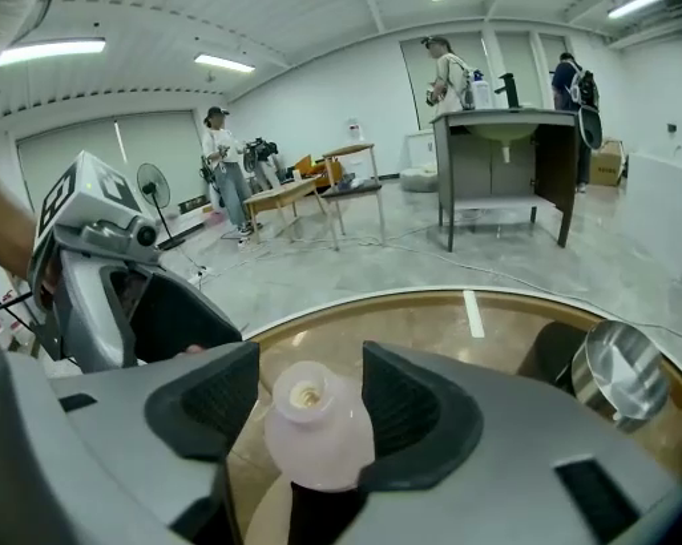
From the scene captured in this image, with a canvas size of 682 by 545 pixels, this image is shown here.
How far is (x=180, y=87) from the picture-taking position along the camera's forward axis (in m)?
2.144

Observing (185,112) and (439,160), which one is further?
(185,112)

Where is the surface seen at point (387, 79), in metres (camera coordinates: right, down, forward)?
(1.014, -3.503, 2.715)

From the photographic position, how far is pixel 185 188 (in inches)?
126.62

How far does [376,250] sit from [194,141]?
15.669 ft

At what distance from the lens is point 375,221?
6.108ft

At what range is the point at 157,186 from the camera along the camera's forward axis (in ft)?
7.413

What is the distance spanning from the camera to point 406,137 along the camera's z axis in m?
3.265

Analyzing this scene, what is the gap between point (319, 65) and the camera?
2.768 meters

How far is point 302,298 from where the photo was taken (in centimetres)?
107.0

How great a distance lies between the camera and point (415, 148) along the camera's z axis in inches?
117.63

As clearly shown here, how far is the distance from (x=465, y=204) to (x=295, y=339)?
4.554 feet

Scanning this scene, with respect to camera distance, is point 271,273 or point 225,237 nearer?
point 271,273

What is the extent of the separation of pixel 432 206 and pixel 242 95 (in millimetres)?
5078

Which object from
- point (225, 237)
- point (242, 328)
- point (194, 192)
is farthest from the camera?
point (194, 192)

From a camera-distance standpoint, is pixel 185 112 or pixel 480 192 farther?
pixel 185 112

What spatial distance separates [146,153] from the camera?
89.50 inches

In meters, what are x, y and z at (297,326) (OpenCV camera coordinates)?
(-0.057, 0.073, 0.261)

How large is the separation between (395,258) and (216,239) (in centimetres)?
243.6

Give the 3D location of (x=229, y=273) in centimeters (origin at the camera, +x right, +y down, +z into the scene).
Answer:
(-91.2, 2.3, 149.0)

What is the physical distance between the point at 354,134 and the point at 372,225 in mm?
2775

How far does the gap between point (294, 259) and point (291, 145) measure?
3.731 m

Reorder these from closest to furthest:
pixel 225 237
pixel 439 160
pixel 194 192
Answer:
pixel 439 160
pixel 225 237
pixel 194 192
